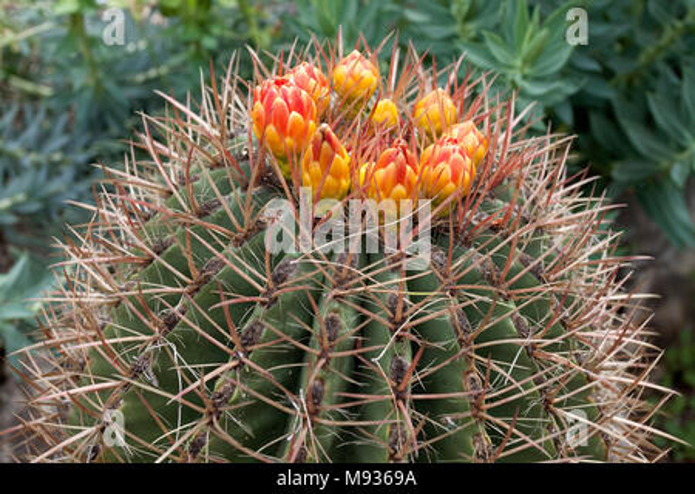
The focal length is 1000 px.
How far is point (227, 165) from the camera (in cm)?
45.0
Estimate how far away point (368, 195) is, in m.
0.418
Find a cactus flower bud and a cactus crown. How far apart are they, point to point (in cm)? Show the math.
Cactus flower bud: at (283, 118), depth ~ 42.4 cm
Cactus crown: at (343, 311), depth ~ 40.0 cm
Offset across the image ~ 8.4 cm
Depth offset = 42.4 - 40.0 = 2.4 cm
Distance = sqrt(offset across the image**2 + depth offset**2) = sqrt(8.4**2 + 2.4**2) = 8.7 cm
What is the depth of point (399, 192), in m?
0.414
